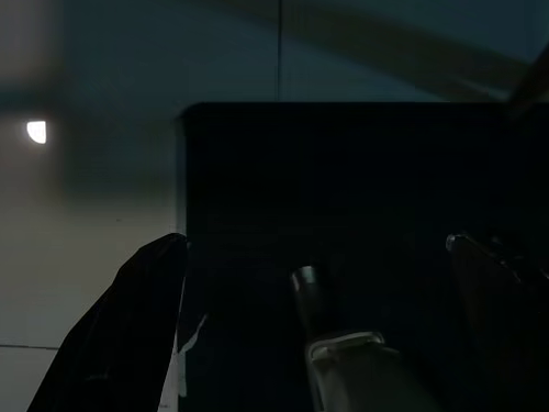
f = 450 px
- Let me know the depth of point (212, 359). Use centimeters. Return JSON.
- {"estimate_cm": 69.9}
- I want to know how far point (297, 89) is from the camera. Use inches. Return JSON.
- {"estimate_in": 26.5}
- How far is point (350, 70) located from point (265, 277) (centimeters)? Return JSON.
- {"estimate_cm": 33.8}
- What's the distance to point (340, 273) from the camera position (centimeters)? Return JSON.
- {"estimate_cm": 67.5}
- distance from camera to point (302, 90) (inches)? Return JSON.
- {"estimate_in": 26.4}
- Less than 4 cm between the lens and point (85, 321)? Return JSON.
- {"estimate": false}
